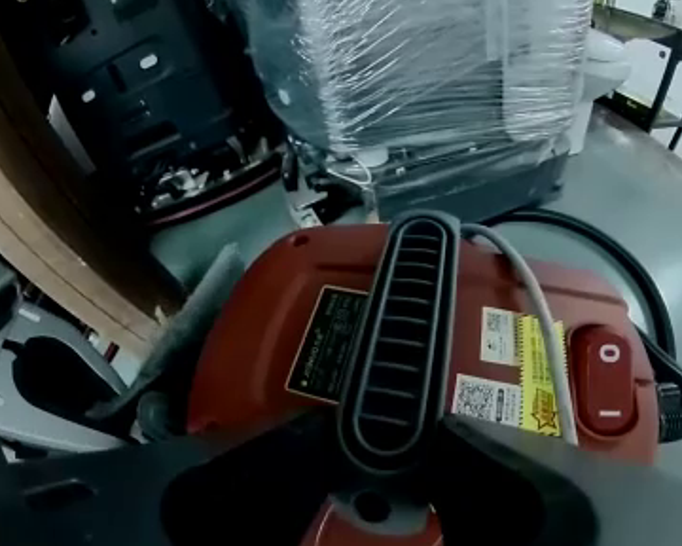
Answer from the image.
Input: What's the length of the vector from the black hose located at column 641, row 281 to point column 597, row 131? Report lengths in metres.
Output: 0.887 metres.
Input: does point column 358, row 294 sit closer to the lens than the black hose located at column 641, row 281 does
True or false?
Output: True.
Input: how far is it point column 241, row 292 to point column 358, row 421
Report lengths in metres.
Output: 0.107 metres.
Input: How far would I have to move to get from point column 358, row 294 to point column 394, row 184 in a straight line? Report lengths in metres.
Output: 0.430 metres.
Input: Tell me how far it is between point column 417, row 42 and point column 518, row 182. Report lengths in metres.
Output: 0.419 metres.
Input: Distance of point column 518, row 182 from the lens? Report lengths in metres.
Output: 0.586 metres.
